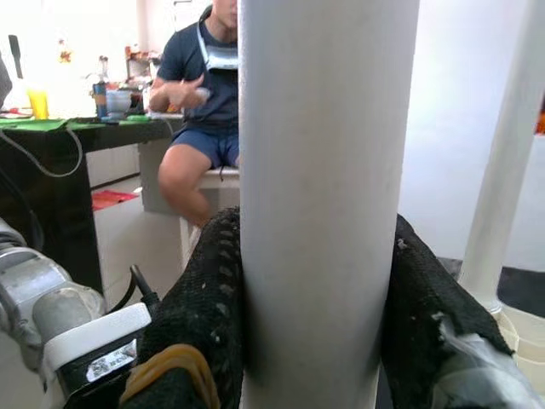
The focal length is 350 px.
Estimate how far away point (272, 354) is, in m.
0.068
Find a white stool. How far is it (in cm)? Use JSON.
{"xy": [216, 179], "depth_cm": 104.2}
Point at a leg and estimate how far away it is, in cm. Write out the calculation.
Location: (190, 157)
Endpoints: (182, 214), (192, 130)
Span in the image = √((192 − 182)² + (214 − 130)²) = 85 px
Real span ≈ 25.9 cm
Distance = focal length × real span ÷ span in the image = 350 × 25.9 ÷ 85 = 106.6 cm
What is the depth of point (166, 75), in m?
1.039
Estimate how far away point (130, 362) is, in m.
0.159
